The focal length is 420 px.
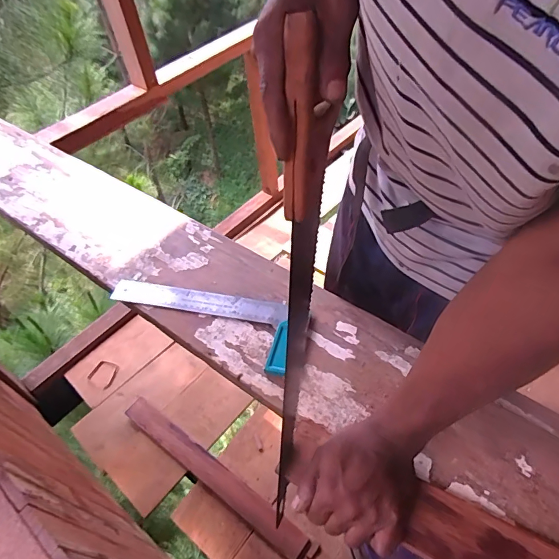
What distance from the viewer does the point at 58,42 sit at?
7.031ft

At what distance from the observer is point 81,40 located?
7.475ft

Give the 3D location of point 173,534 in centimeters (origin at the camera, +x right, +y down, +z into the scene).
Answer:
(-56.8, 137.0, 216.6)

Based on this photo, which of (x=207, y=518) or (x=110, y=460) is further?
(x=110, y=460)

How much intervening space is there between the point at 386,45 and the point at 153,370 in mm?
1233

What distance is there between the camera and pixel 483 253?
1.243ft

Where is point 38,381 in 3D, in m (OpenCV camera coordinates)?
(-0.738, 0.316, 1.279)

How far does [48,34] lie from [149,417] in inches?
76.14

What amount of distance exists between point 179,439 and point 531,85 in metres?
1.151

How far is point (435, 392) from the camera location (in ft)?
1.121

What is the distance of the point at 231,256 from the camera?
676mm

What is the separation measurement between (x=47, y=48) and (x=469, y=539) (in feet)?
8.357

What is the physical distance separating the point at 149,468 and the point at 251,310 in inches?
29.61

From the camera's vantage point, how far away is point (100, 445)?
1.134 metres

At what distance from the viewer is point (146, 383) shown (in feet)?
4.180

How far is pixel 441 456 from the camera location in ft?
1.450

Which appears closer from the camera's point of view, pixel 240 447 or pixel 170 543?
pixel 240 447

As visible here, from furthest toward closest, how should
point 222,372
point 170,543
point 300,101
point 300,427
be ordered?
point 170,543, point 222,372, point 300,427, point 300,101

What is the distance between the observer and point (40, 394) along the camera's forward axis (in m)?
1.271

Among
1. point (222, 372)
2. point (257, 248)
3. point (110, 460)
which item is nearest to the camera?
point (222, 372)

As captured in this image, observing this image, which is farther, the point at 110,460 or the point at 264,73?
the point at 110,460

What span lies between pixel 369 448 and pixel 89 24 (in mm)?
2617

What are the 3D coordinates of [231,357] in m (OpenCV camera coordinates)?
(-0.064, 0.105, 0.550)
